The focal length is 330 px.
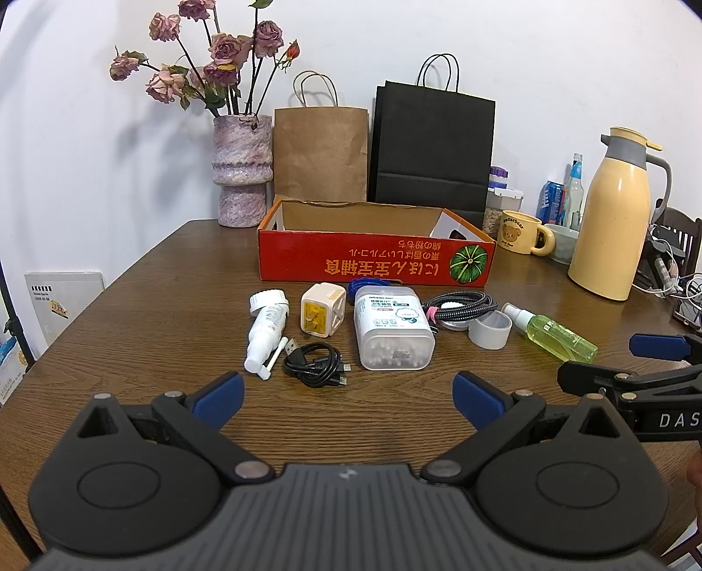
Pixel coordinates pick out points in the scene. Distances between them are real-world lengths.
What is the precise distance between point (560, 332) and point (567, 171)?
2.439ft

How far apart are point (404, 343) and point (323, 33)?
2.359ft

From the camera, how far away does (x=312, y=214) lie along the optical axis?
617 mm

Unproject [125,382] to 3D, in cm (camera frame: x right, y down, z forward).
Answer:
(-19.6, 7.8, 23.1)

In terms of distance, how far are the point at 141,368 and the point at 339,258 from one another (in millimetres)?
272

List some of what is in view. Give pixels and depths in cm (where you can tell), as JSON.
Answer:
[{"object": "black paper bag", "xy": [432, 154], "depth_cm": 62.7}, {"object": "white tape roll", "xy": [490, 330], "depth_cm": 30.9}, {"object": "green spray bottle", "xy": [554, 336], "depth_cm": 30.0}, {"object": "yellow-white plug adapter", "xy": [323, 315], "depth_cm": 31.0}, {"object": "braided cable", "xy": [459, 306]}, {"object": "coiled black cable", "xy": [317, 365]}]

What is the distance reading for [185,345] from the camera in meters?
0.290

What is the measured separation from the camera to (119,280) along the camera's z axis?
0.410 metres

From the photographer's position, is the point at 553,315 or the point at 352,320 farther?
the point at 553,315

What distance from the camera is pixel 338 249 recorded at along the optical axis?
416 mm

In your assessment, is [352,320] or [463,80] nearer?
[352,320]

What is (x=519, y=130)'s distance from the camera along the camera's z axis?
710 mm

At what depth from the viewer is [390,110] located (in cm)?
58.7

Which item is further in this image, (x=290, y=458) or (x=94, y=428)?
(x=290, y=458)

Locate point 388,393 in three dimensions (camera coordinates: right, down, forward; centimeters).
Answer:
(3.2, 8.1, 25.5)

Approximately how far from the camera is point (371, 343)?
0.266 meters

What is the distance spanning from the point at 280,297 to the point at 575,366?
0.875 ft

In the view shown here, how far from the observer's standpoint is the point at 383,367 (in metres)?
0.277
